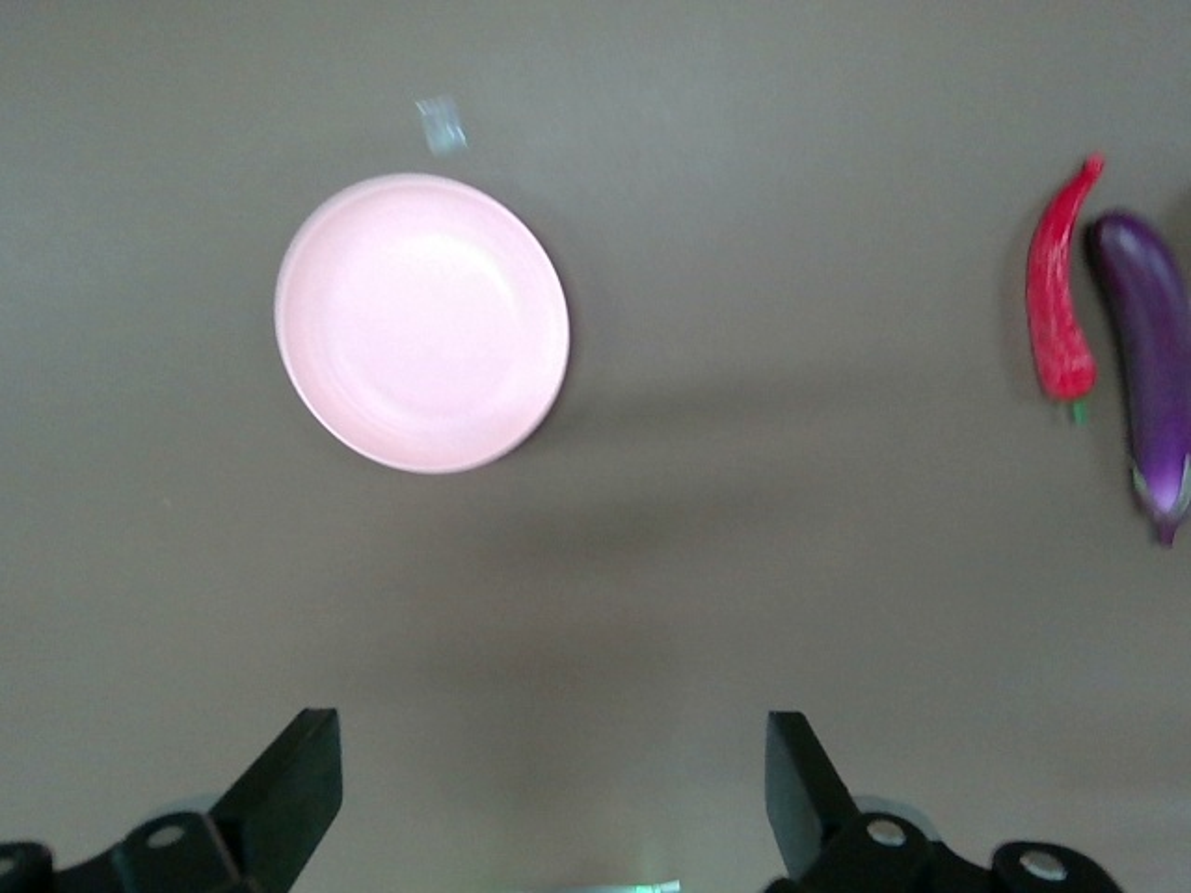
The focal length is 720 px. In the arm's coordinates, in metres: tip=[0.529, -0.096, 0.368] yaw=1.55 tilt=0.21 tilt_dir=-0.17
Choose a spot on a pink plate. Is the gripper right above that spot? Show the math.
Pink plate: at (423, 335)
Spot straight below the gripper: (601, 393)
Error right in the picture: about -0.124 m
Error up in the picture: about 0.044 m
Picture right, in the arm's axes = (cos(yaw), sin(yaw)) = (cos(1.55), sin(1.55)) = (0.021, 1.000)
Picture up, in the arm's axes = (-sin(yaw), cos(yaw)) = (-1.000, 0.021)
Move = error right * picture right + error up * picture up = -0.124 * (0.021, 1.000) + 0.044 * (-1.000, 0.021) = (-0.047, -0.123) m
Goal = tip + move = (0.529, -0.096) + (-0.047, -0.123) = (0.482, -0.219) m
Distance to move = sqrt((-0.047)^2 + (-0.123)^2) = 0.132 m
Lined up (within 0.02 m)? 0.132 >= 0.02, so no
